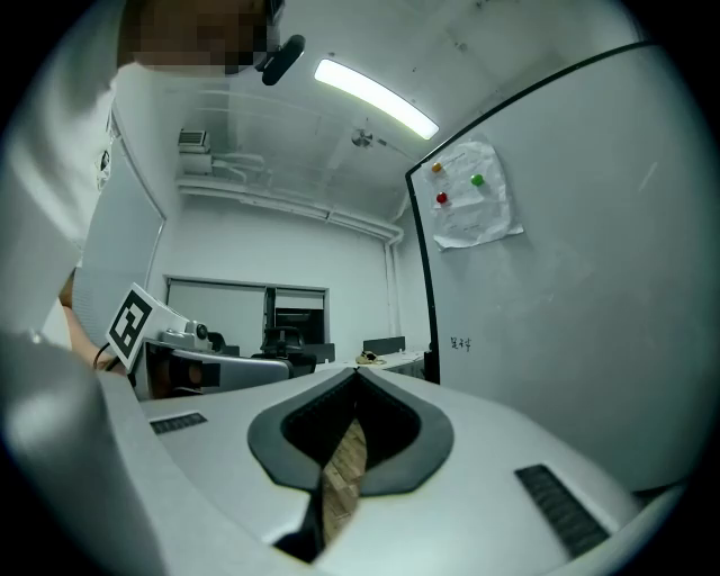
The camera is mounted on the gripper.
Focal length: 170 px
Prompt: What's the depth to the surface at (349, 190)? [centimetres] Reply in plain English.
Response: From the lens, the surface at (349, 190) is about 271 cm away.

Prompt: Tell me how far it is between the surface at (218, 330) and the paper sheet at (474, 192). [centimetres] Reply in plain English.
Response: The Euclidean distance from the surface at (218, 330) to the paper sheet at (474, 192) measures 244 cm.

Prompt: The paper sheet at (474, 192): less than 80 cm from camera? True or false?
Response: True.

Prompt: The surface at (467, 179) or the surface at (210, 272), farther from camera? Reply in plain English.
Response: Of the surface at (467, 179) and the surface at (210, 272), the one sitting further away is the surface at (210, 272).

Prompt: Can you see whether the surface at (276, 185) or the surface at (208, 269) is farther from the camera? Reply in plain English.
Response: Out of the surface at (276, 185) and the surface at (208, 269), the one further from the camera is the surface at (276, 185).

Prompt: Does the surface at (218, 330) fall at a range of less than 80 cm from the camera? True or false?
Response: False.

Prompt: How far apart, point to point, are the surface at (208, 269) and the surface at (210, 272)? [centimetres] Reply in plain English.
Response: A string stretched from the surface at (208, 269) to the surface at (210, 272) would measure 5 cm.

